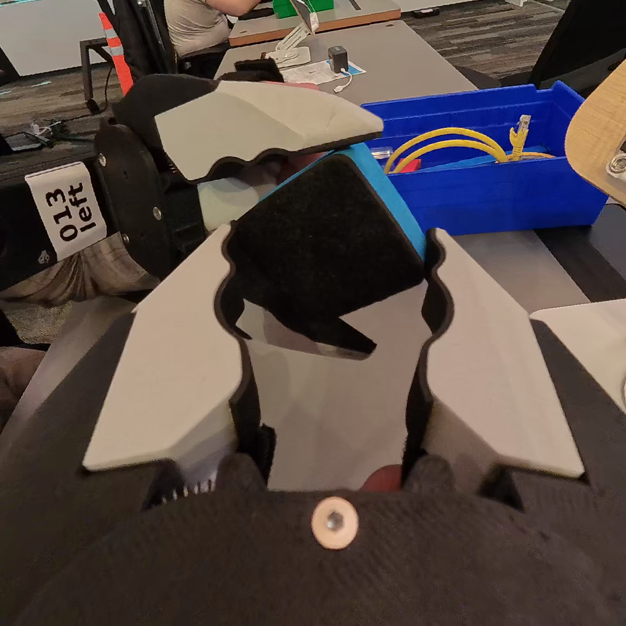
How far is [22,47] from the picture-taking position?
3.928m

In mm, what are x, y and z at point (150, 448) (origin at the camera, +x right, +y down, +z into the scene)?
(-26, 21, 67)

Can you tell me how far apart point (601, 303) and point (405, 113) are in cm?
36.0

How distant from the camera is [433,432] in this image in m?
0.074

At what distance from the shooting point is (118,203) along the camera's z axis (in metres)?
0.185

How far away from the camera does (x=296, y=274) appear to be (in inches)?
5.03

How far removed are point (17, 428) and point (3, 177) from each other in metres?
0.315

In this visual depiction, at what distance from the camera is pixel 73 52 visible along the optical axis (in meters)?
4.001

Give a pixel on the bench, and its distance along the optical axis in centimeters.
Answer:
(516, 267), 40.4 centimeters

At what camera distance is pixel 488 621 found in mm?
46

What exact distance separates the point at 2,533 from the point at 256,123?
106 mm

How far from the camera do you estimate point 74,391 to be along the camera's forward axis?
76 mm

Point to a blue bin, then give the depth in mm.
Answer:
(492, 199), 397 mm

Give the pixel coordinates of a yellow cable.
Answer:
(458, 142)

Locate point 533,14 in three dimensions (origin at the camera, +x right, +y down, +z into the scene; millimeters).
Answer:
(2282, -3094, 3372)

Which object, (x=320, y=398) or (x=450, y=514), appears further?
(x=320, y=398)

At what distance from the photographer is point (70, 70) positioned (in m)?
4.245

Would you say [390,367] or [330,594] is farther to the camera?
[390,367]

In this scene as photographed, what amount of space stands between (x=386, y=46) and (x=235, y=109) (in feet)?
4.713
